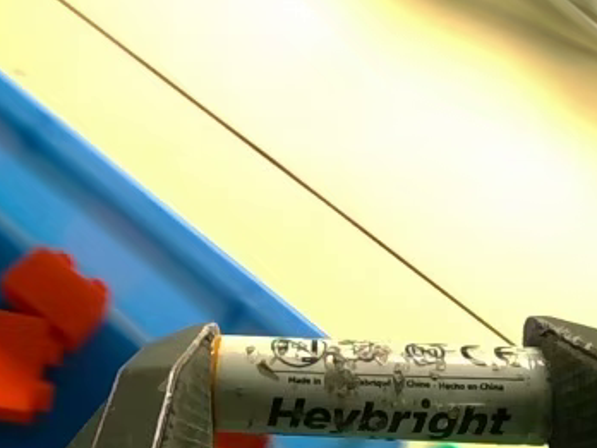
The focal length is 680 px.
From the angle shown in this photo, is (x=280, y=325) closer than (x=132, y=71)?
Yes

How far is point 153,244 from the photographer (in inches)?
7.86

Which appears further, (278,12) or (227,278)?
(278,12)

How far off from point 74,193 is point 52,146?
0.02 m

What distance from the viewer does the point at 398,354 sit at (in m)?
0.10

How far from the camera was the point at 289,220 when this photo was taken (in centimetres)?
29.6

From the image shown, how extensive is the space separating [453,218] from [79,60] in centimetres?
18.6

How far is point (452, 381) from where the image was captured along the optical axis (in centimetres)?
9.3

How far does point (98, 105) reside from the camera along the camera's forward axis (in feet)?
0.96

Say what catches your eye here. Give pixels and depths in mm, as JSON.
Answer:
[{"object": "silver-grey battery", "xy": [376, 392], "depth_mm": 93}]

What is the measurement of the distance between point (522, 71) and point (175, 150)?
21.8 centimetres

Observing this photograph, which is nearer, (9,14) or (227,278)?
(227,278)

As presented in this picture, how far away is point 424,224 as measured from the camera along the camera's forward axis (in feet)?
1.05

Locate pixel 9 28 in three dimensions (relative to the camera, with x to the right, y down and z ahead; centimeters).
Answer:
(-12.5, -8.5, 29.5)

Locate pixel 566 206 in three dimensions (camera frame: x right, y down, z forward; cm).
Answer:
(14.0, -0.9, 36.0)

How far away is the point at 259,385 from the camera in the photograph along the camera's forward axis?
0.09m

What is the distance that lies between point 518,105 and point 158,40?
19.9 centimetres

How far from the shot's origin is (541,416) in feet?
0.30
